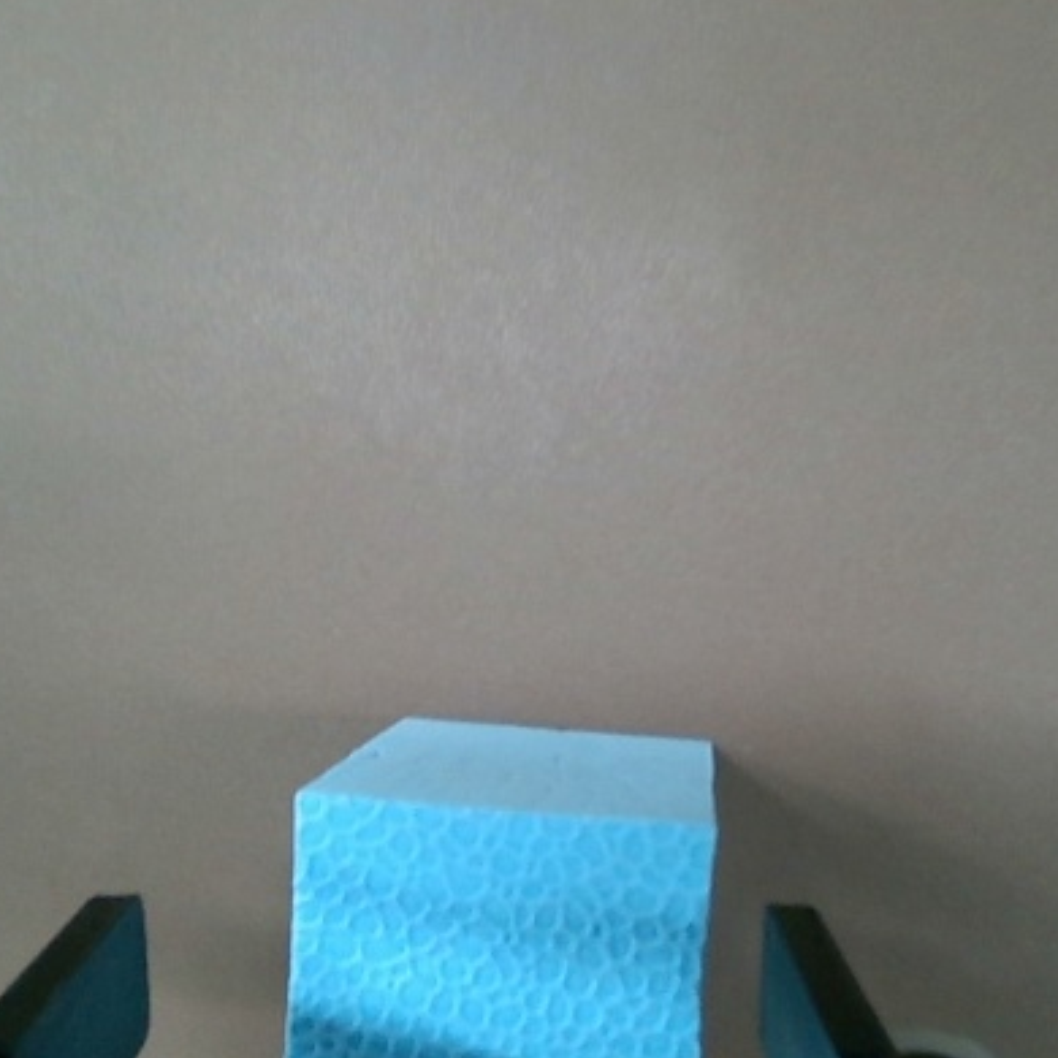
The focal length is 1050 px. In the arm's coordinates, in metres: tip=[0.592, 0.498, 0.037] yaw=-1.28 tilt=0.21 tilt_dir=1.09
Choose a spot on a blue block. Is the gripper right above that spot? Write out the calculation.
Blue block: at (503, 961)
Where the gripper would land: (464, 926)
Offset right in the picture ≈ 0.009 m
Offset up in the picture ≈ 0.002 m
Picture right, in the arm's axes = (cos(yaw), sin(yaw)) = (cos(-1.28), sin(-1.28)) = (0.287, -0.958)
Picture up, in the arm's axes = (-sin(yaw), cos(yaw)) = (0.958, 0.287)
Move = offset right * picture right + offset up * picture up = 0.009 * (0.287, -0.958) + 0.002 * (0.958, 0.287) = (0.004, -0.008) m
Goal = tip + move = (0.592, 0.498) + (0.004, -0.008) = (0.596, 0.490) m
Length of the move = sqrt(0.004^2 + (-0.008)^2) = 0.009 m
Lined up (within 0.02 m)? 0.009 < 0.02, so yes
